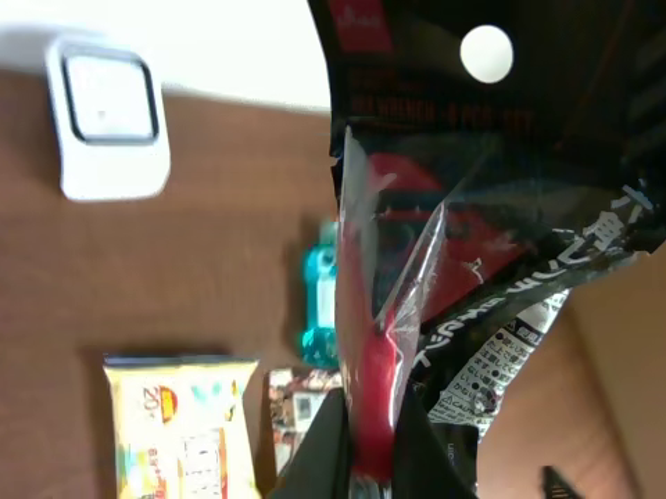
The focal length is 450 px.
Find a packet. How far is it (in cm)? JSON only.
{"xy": [178, 416], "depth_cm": 38.1}
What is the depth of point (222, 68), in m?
0.528
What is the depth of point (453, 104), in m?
0.115
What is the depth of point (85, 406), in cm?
37.8
